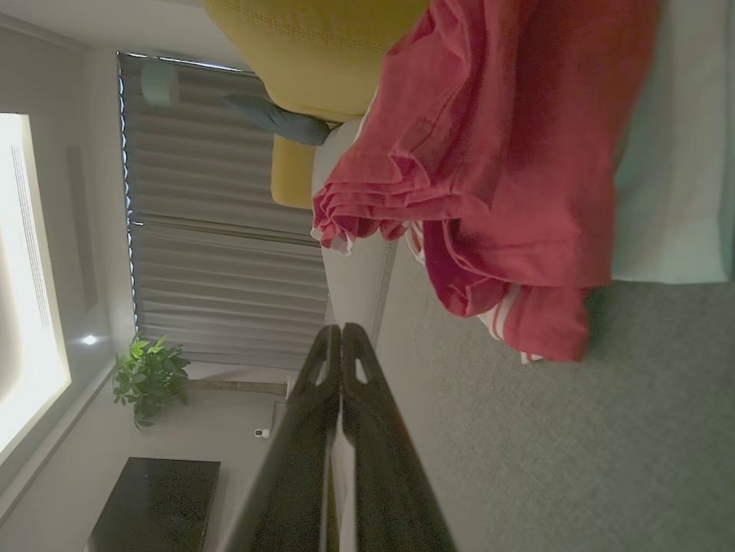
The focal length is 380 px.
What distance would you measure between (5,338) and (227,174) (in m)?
2.199

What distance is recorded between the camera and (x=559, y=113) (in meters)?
0.138

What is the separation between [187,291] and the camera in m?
3.876

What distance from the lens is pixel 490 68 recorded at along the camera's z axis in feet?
0.461

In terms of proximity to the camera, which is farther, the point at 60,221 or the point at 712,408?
the point at 60,221

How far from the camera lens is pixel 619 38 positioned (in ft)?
0.433

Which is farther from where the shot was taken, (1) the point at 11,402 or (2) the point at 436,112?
(1) the point at 11,402

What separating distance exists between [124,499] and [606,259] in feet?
10.679

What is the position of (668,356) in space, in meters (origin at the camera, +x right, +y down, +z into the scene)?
(0.098, 0.026, 0.127)

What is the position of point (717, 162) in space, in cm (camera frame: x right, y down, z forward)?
(10.1, -3.3, 11.5)

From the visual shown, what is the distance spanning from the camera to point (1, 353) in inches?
94.41

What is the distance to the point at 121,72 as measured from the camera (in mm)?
3162

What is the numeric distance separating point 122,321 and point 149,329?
11.49 inches

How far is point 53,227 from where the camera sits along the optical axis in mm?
2863

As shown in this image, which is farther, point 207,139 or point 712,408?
point 207,139

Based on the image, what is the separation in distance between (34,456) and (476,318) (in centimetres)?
379.5

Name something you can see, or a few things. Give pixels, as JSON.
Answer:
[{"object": "garment", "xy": [506, 169]}]

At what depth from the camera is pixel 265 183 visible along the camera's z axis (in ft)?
11.974
